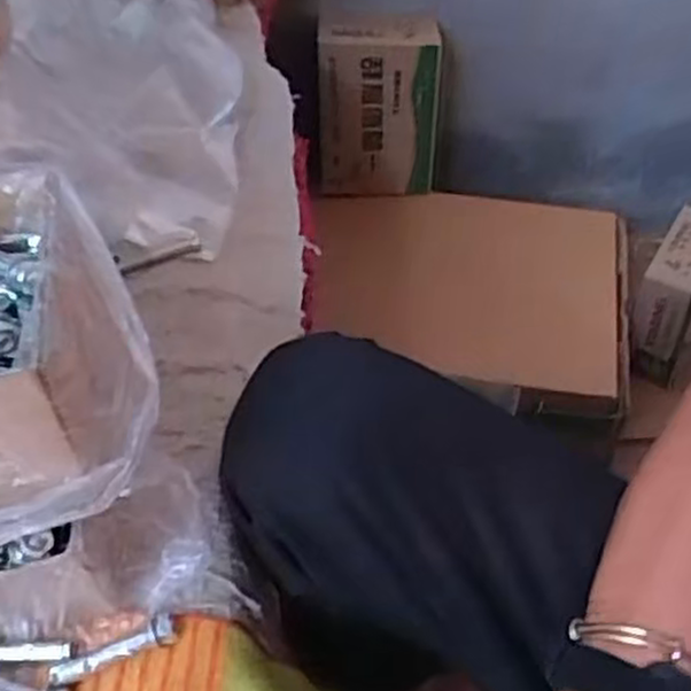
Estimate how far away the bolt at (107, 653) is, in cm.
39.8
